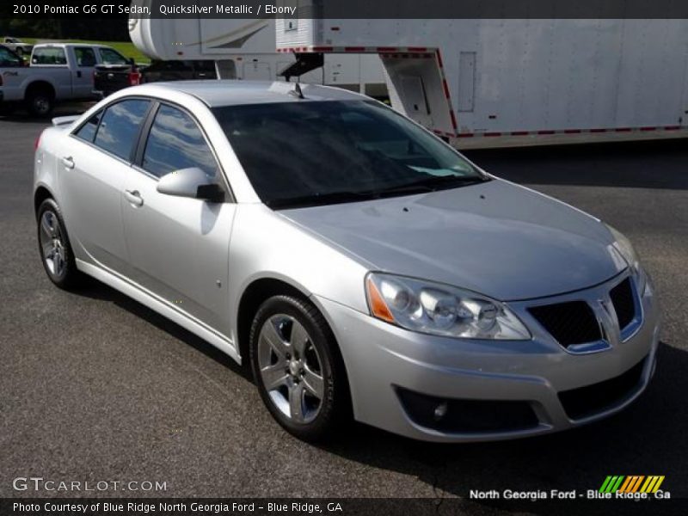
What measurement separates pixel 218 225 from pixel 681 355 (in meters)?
2.74

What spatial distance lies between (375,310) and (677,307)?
3103mm

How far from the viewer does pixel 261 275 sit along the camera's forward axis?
361 centimetres

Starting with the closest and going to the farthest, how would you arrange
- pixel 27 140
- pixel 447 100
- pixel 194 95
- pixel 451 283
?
1. pixel 451 283
2. pixel 194 95
3. pixel 447 100
4. pixel 27 140

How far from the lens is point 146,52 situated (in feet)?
64.1

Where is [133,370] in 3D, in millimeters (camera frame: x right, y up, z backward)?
(-1187, -634, -4453)

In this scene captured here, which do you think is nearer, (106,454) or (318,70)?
(106,454)

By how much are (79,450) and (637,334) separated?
100.0 inches

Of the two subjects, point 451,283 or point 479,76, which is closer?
point 451,283

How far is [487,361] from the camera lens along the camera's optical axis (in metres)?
3.05

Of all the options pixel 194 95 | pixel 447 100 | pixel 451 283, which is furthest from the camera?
pixel 447 100

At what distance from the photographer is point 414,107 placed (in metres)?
13.1

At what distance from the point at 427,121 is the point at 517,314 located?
10090 millimetres

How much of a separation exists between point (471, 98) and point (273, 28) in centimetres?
844

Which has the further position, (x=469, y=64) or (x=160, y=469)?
(x=469, y=64)

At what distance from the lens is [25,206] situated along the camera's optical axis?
29.9 feet

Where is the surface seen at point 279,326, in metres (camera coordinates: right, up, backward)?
(-0.29, -0.31, -3.61)

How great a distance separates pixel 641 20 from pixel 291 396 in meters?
11.3

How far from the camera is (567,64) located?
12.5m

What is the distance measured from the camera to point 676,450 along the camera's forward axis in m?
3.53

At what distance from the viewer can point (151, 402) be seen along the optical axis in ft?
13.3

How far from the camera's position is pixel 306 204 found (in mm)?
3914

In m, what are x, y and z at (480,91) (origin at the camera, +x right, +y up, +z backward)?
(2.12, 2.59, -12.28)
